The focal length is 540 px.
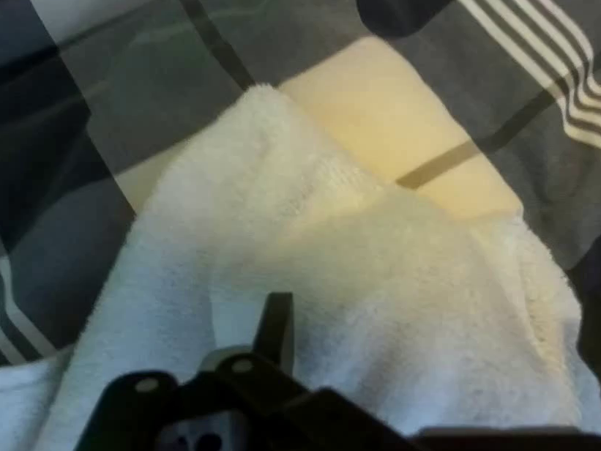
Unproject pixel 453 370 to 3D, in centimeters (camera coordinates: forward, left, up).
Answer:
(14.8, -4.3, -4.1)

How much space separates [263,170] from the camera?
21.2cm

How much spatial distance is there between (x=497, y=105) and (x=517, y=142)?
0.02 meters

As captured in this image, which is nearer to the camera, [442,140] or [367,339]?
[367,339]

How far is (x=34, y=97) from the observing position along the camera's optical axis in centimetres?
29.9

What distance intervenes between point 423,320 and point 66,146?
202 millimetres

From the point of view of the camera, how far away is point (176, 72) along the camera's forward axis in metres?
0.27

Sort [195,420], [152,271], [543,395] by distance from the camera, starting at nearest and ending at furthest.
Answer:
[195,420], [543,395], [152,271]

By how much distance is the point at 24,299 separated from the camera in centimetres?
23.3

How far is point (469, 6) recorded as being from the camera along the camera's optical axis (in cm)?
28.6

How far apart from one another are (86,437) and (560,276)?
16.4 centimetres

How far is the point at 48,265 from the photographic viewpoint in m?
0.24

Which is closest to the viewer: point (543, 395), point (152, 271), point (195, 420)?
point (195, 420)

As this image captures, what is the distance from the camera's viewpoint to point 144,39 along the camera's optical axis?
11.53 inches

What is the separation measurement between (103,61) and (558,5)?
0.810 feet

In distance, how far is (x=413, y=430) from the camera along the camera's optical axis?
0.15 meters

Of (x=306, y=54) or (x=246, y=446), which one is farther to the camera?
(x=306, y=54)

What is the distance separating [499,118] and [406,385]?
0.554 feet

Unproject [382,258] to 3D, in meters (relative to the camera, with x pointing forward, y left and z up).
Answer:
(0.167, -0.026, -0.010)

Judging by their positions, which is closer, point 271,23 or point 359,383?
point 359,383

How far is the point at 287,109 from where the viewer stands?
220mm

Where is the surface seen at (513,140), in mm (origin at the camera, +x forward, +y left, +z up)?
(259, -105, 42)

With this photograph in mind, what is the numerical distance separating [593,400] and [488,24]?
0.20 meters
